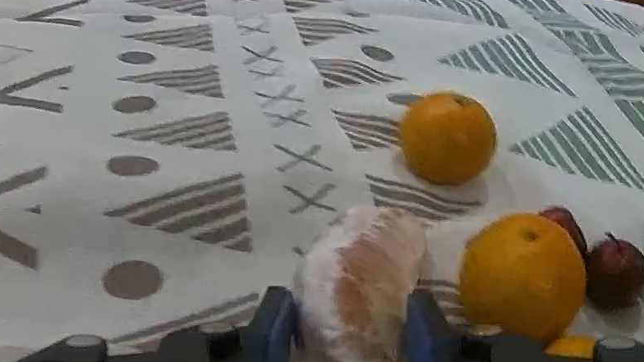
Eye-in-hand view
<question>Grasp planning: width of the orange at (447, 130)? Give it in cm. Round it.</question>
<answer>About 4 centimetres</answer>
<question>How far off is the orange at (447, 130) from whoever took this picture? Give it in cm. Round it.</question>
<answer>About 23 centimetres</answer>
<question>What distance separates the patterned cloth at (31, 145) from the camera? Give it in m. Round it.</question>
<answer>About 0.21 metres</answer>
